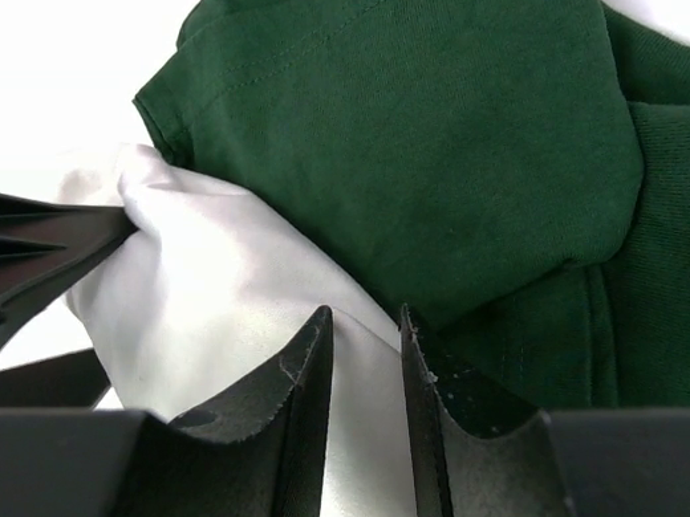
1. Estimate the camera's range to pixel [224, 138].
18.3 centimetres
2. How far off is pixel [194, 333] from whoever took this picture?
16.2 centimetres
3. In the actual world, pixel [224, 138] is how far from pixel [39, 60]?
19.9 centimetres
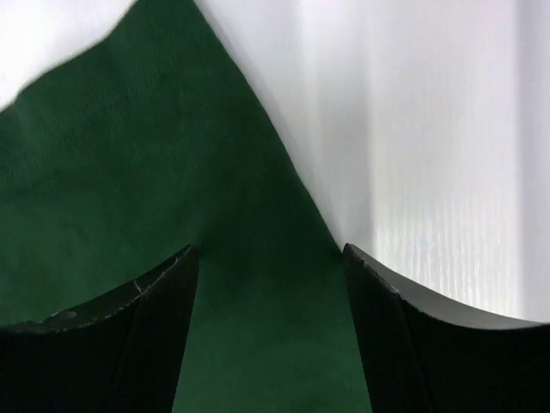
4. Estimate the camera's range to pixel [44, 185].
14.8 centimetres
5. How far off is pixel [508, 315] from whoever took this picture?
15.7 centimetres
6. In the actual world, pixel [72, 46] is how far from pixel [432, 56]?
14.9 centimetres
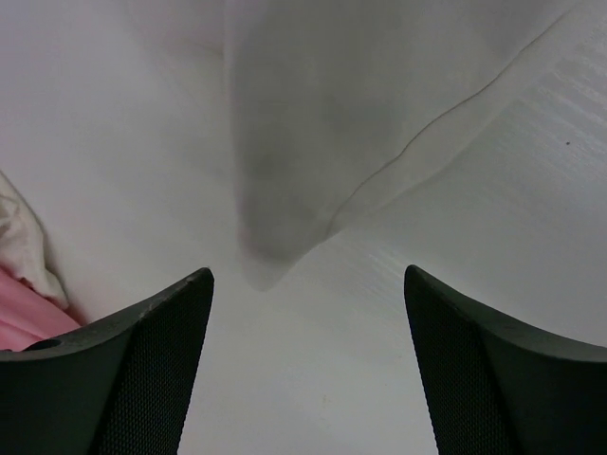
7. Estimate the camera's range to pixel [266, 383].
26.3 centimetres
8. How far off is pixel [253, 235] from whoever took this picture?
20.2 centimetres
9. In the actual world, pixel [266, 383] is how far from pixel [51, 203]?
19.1 centimetres
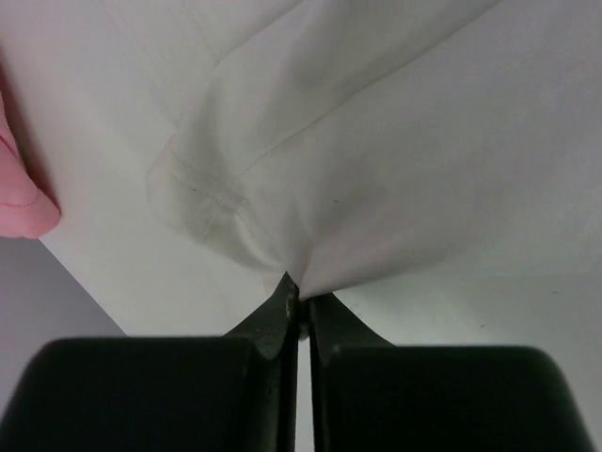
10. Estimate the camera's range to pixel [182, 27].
11.7 centimetres
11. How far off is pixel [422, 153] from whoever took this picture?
10.4 centimetres
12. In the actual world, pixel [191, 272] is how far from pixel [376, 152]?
12.8 centimetres
